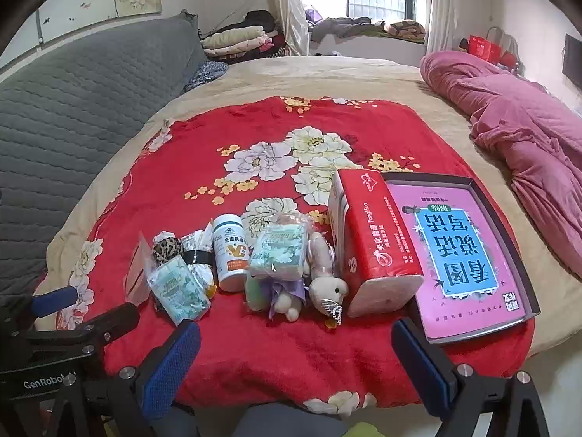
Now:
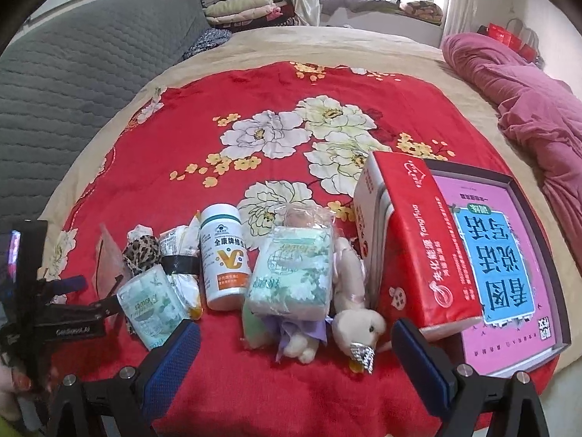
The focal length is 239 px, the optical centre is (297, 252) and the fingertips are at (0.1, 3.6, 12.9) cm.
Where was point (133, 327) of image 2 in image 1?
[161, 304]
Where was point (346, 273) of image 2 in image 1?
[318, 253]
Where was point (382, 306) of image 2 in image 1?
[345, 275]
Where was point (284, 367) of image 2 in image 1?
[276, 325]
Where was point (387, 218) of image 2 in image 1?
[344, 213]
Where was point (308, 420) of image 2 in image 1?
[295, 365]
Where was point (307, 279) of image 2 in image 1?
[287, 252]
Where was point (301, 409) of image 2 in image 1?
[290, 356]
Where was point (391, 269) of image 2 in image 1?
[348, 247]
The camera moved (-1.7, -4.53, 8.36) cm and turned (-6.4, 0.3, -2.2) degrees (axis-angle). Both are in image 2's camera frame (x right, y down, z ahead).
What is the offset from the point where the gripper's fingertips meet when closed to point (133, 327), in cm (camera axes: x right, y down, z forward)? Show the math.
Match in image 1: (161, 304)
Lens distortion: too large to triangulate
Depth ≈ 19.2 cm
Right of the camera ≈ -16.7 cm
Down from the camera ≈ 7.6 cm
From the fingertips = (right, down, depth) − fingertips = (-16.7, 7.6, 19.2) − (0.1, 3.6, 12.9) = (-16.8, 4.0, 6.3) cm
Between the fingers? no
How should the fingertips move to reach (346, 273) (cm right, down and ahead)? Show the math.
Match in image 1: (318, 253)
Lens distortion: small
Corrected for the turn = (318, 253) rotated by (6.4, -0.3, 2.2) degrees = (317, 227)
Parallax in y = 227 − 273 = -46 px
Pixels from centre = 227 − 252 = -25 px
Depth = (focal length × move down − pixels from centre × move ahead) ÷ parallax = (239 × (-4.53) − (-25) × 8.36) ÷ (-46) = (-1082.67 − (-209)) ÷ (-46) = -873.67 ÷ (-46) = 19.0 cm
Right of the camera = (x − centre x) × depth ÷ focal length = (346 − 297) × 19.0 ÷ 239 = 3.9 cm
Down from the camera = (y − centre y) × depth ÷ focal length = (273 − 252) × 19.0 ÷ 239 = 1.7 cm
From the fingertips = (right, down, depth) − fingertips = (3.9, 1.7, 19.0) − (0.1, 3.6, 12.9) = (3.8, -1.9, 6.1) cm
Between the fingers? no
